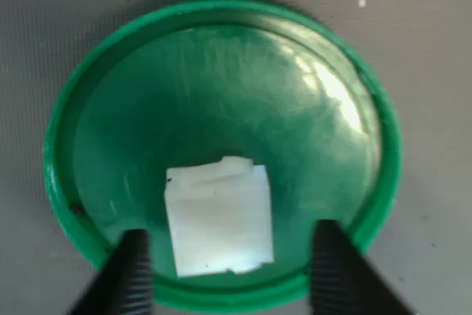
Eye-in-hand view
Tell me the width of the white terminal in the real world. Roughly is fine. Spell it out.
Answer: Three centimetres
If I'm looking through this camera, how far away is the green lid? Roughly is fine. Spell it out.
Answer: Twelve centimetres
